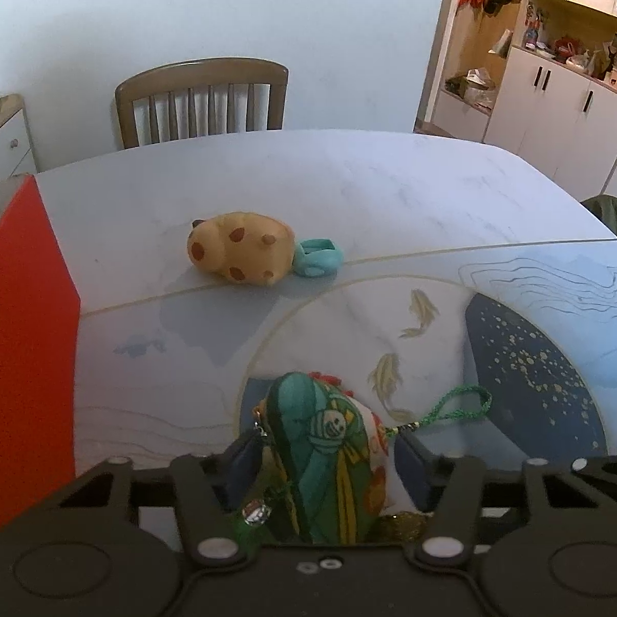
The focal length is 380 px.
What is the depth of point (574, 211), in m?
0.449
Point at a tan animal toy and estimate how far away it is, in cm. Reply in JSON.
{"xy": [250, 248], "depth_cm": 22.9}
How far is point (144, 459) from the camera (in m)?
0.176
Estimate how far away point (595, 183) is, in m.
1.579
